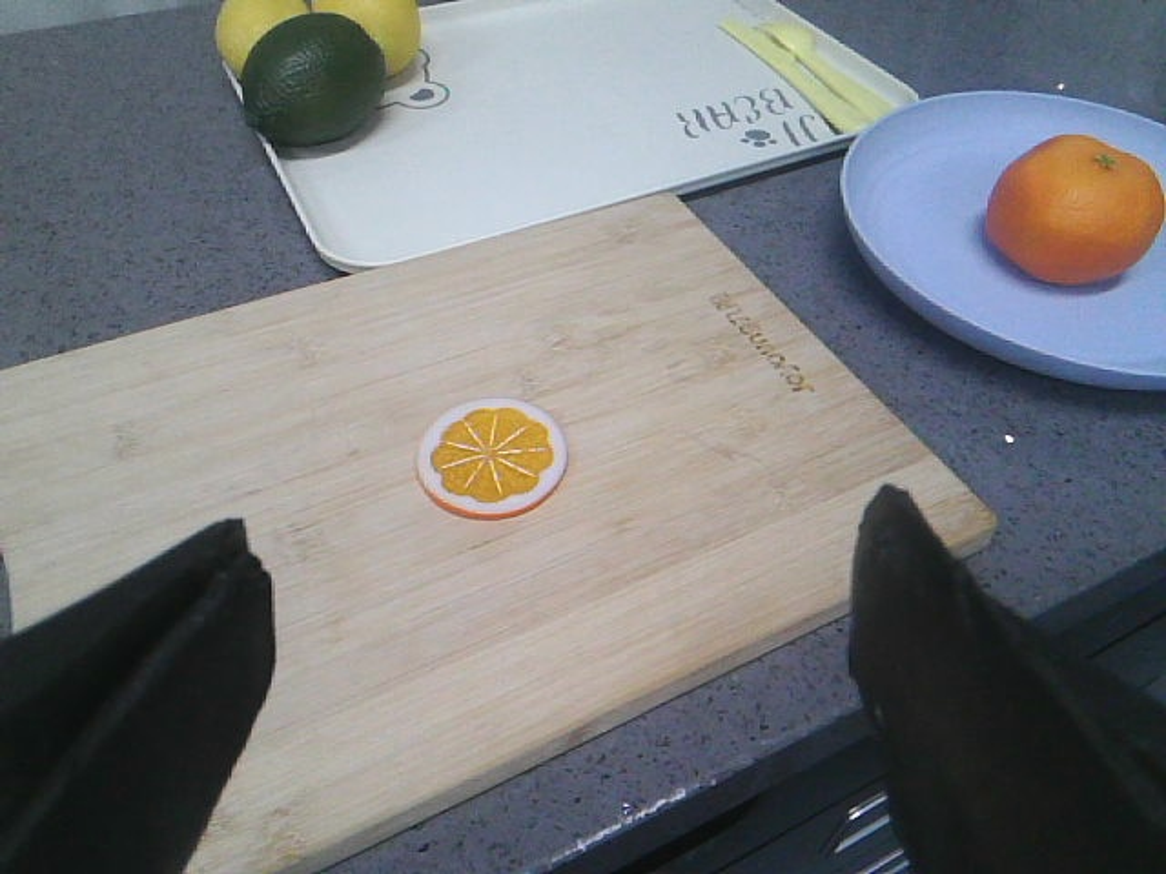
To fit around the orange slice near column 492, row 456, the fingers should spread 5.6cm.
